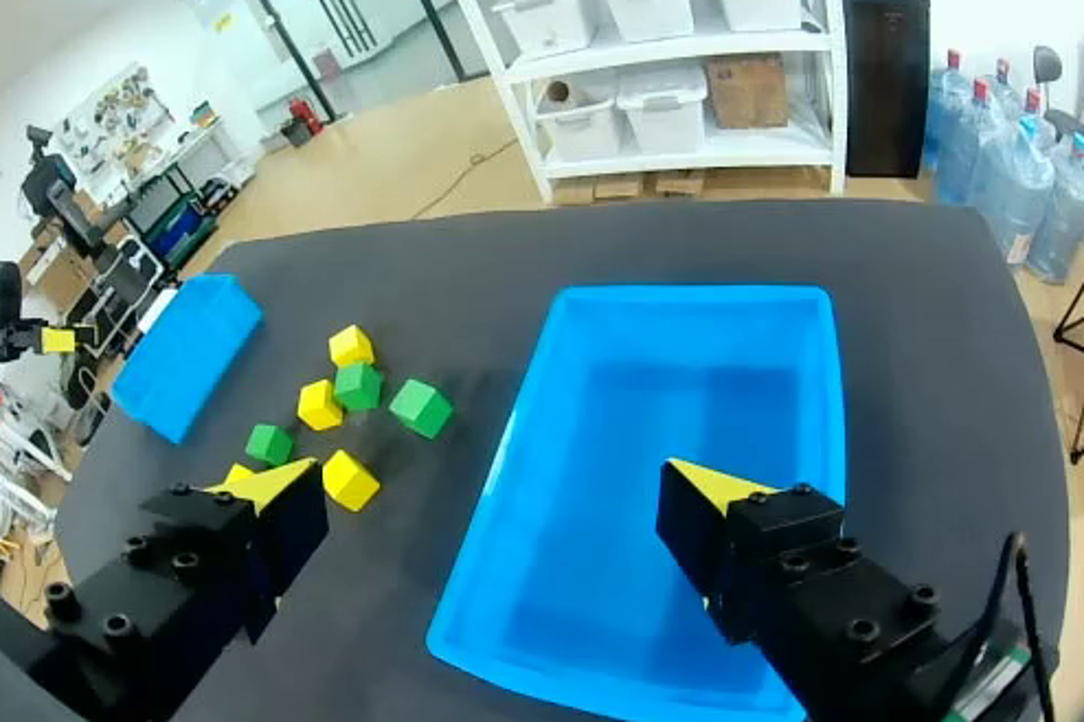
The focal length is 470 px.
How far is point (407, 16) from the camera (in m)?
3.002
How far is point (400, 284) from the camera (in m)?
0.499
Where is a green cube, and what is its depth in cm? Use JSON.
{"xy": [418, 402], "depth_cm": 33.3}
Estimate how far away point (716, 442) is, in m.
0.257
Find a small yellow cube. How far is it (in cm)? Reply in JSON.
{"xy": [349, 347], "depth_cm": 40.9}
